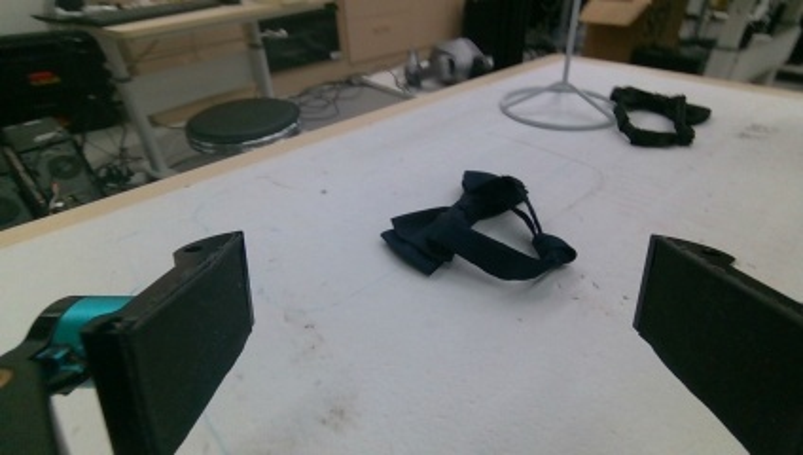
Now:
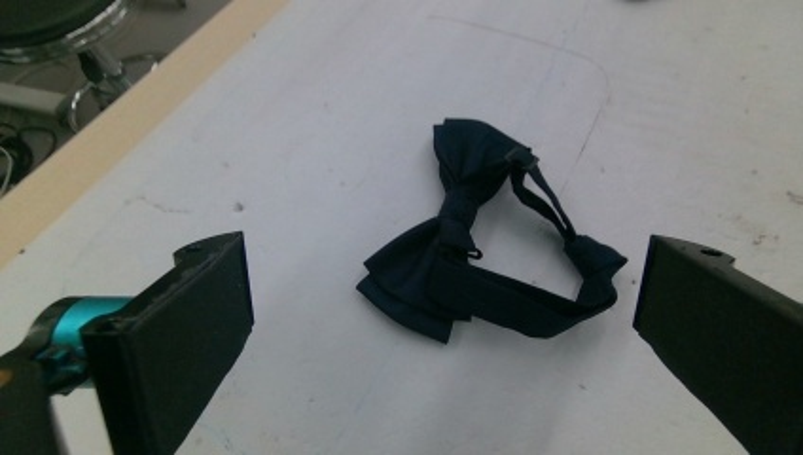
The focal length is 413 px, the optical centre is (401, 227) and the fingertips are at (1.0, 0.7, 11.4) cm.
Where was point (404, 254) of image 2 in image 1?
[419, 223]
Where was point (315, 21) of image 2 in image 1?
[412, 123]
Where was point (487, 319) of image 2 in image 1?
[465, 256]
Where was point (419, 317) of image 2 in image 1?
[417, 255]
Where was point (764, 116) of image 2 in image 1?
[720, 215]
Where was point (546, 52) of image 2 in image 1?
[562, 160]
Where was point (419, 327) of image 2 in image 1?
[415, 262]
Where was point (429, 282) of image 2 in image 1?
[431, 231]
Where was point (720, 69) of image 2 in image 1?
[693, 187]
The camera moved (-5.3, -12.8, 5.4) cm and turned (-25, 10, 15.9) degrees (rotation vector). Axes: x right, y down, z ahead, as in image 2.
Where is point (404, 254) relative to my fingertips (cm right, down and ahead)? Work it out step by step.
Same point in image 1: (419, 223)
Lens distortion: small
Corrected for the turn = (419, 223) rotated by (25, -10, -15.9) degrees = (315, 36)
Parallax in y = 36 - 254 = -218 px
Pixels from centre = 36 - 227 = -191 px
Depth = (focal length * move down - pixels from centre * move ahead) / parallax = (413 * (-12.8) - (-191) * 5.4) / (-218) = (-5286.4 - (-1031.4)) / (-218) = -4255 / (-218) = 19.5 cm
Right of the camera = (x - centre x) * depth / focal length = (404 - 401) * 19.5 / 413 = 0.1 cm
Down from the camera = (y - centre y) * depth / focal length = (254 - 227) * 19.5 / 413 = 1.3 cm
Offset = (right, down, depth) - fingertips = (0.1, 1.3, 19.5) - (1.0, 0.7, 11.4) = (-0.9, 0.6, 8.1) cm
Between the fingers? no
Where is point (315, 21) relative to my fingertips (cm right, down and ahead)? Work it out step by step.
Same point in image 1: (412, 123)
Lens distortion: small
Corrected for the turn = (412, 123) rotated by (25, -10, -15.9) degrees = (266, -98)
Parallax in y = -98 - 21 = -119 px
Pixels from centre = -98 - 227 = -325 px
Depth = (focal length * move down - pixels from centre * move ahead) / parallax = (413 * (-12.8) - (-325) * 5.4) / (-119) = (-5286.4 - (-1755)) / (-119) = -3531.4 / (-119) = 29.7 cm
Right of the camera = (x - centre x) * depth / focal length = (315 - 401) * 29.7 / 413 = -6.2 cm
Down from the camera = (y - centre y) * depth / focal length = (21 - 227) * 29.7 / 413 = -14.8 cm
Offset = (right, down, depth) - fingertips = (-6.2, -14.8, 29.7) - (1.0, 0.7, 11.4) = (-7.2, -15.5, 18.3) cm
Between the fingers? no
